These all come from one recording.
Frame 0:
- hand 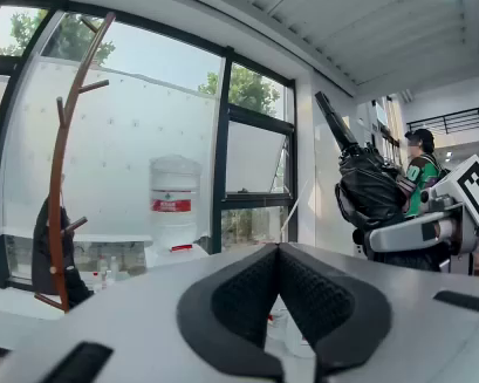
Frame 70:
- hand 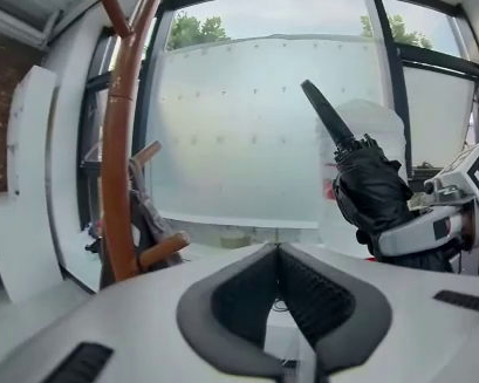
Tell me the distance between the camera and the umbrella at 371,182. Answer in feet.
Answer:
0.5
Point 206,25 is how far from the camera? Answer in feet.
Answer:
3.3
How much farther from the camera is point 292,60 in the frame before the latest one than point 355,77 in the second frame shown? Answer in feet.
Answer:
2.4
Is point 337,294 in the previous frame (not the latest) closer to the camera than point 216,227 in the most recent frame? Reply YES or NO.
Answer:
YES.
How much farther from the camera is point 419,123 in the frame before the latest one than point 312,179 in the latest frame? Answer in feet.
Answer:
8.9
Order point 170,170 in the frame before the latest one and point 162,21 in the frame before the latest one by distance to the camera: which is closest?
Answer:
point 170,170 in the frame before the latest one
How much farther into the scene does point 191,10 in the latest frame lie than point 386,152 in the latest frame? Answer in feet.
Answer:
2.3
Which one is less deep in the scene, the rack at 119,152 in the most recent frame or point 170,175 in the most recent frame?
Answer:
rack at 119,152 in the most recent frame
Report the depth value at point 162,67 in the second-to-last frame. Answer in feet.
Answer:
4.1
